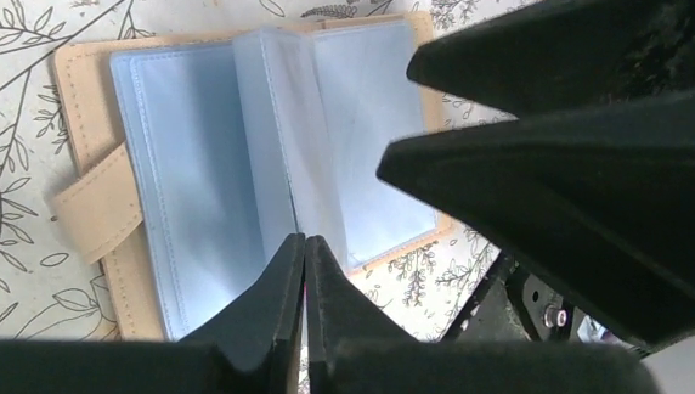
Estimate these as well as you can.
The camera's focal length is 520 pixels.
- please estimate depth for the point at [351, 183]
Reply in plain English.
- It's roughly 21.6 centimeters from the lens.
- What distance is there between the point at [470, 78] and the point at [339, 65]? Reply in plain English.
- 5.6 centimeters or so.
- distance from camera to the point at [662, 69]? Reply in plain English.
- The camera is 14.7 centimeters from the point at [662, 69].
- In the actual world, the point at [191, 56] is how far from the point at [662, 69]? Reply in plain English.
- ~13.9 centimeters
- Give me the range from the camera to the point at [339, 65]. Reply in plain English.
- 20.3 centimeters, roughly.
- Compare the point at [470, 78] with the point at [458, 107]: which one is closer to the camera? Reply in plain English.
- The point at [470, 78] is in front.
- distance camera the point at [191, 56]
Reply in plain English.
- It's about 16.4 centimeters away.
